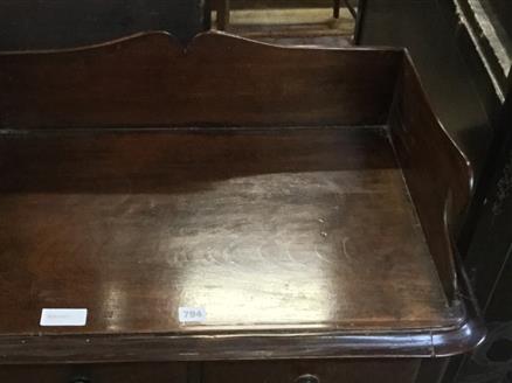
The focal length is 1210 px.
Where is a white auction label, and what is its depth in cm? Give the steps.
Position in the image: (63, 317)
Opposite edges: (41, 317), (87, 317)
Size in the image = 87 - 41 = 46 px
Real size ≈ 7.0 cm
Distance = focal length * real size / size in the image = 1210 * 7.0 / 46 = 184.1 cm
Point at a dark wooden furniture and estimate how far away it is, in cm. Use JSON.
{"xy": [187, 238], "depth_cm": 197.7}
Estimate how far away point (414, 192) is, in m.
2.032
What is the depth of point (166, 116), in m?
2.156
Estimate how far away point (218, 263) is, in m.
1.936
